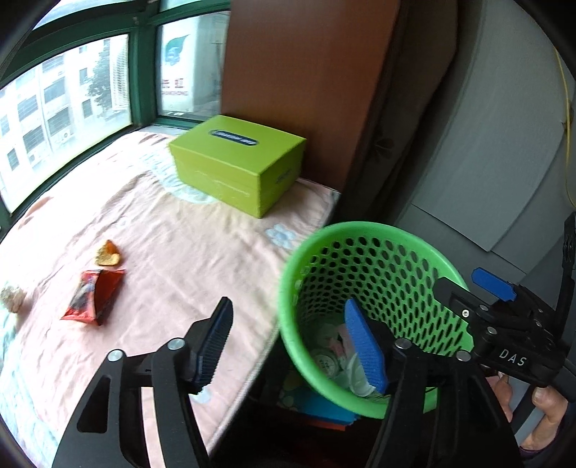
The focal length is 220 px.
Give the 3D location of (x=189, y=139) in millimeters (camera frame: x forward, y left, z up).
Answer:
(332, 173, 186)

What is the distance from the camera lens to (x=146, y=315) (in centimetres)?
21.8

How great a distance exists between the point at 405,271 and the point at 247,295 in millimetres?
257

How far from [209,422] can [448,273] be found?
0.36 meters

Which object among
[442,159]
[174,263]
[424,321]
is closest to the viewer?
[174,263]

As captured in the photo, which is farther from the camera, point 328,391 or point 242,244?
point 242,244

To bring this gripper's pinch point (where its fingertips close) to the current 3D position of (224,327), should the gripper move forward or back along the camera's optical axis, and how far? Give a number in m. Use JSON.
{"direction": "back", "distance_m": 0.032}

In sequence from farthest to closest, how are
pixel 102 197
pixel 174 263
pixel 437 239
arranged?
pixel 437 239 > pixel 102 197 > pixel 174 263

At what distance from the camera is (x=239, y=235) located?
317 mm

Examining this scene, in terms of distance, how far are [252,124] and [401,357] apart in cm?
41.9

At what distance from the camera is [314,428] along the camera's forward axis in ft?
1.15

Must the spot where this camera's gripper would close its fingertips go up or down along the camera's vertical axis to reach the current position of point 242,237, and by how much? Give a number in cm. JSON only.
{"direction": "up", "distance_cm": 4.6}

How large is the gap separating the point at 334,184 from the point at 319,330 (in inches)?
11.41

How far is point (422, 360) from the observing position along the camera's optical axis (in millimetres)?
62

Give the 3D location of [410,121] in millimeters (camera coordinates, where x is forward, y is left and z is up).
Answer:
(508, -367, 367)

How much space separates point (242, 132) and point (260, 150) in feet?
0.24

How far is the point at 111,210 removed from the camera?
12.61 inches

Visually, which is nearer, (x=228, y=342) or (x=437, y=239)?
(x=228, y=342)

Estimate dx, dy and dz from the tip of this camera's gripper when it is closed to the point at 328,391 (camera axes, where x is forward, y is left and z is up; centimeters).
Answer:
(2.7, -3.6, -9.0)

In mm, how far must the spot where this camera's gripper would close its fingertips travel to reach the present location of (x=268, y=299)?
133

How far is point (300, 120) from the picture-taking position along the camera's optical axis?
14.15 inches

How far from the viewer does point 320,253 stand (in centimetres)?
30.5

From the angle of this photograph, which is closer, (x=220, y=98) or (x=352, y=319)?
(x=352, y=319)

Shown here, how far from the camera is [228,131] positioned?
0.35 meters

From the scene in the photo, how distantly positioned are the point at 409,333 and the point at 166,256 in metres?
0.43

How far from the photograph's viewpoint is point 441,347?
241 millimetres

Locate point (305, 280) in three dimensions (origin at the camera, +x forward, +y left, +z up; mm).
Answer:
(300, -25, -49)
